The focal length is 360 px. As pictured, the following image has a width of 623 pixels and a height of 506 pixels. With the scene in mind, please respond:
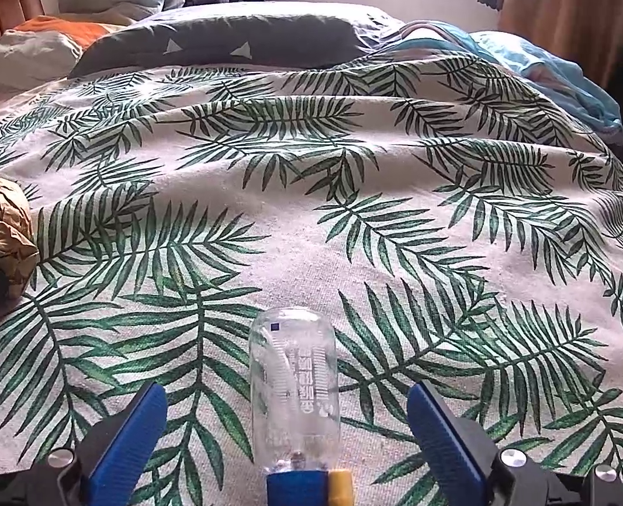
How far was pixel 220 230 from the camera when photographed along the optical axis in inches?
7.96

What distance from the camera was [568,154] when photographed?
0.312 metres

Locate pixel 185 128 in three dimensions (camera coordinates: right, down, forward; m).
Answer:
(-0.112, -0.115, 0.300)

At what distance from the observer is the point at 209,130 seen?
30.4cm

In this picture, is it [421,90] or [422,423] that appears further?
[421,90]

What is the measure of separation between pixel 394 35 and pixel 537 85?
0.764 feet

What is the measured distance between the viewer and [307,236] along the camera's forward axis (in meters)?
0.201

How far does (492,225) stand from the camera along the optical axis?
226 mm

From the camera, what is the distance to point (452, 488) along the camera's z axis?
0.235 ft

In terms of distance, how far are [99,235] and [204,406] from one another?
0.131m

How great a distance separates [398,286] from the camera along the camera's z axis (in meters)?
0.178

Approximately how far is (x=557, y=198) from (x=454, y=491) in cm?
29.3

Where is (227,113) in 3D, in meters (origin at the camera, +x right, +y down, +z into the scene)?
(-0.075, -0.131, 0.310)

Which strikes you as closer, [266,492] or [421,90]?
[266,492]

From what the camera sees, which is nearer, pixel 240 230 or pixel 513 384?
pixel 513 384

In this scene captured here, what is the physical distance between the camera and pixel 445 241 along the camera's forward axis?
21.0cm

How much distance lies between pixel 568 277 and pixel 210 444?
0.231m
